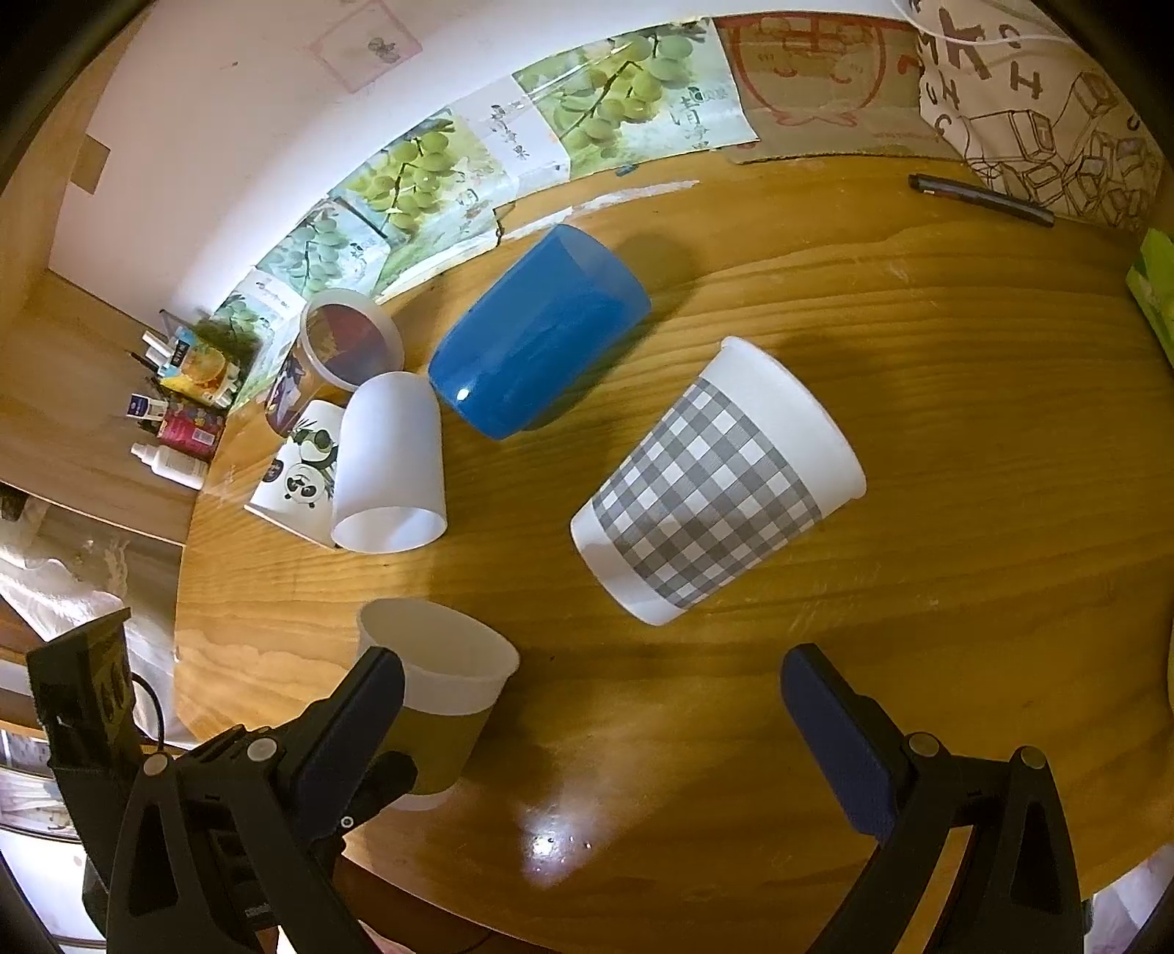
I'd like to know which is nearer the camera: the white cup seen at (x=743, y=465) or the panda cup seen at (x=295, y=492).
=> The white cup.
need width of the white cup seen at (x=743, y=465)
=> 55 mm.
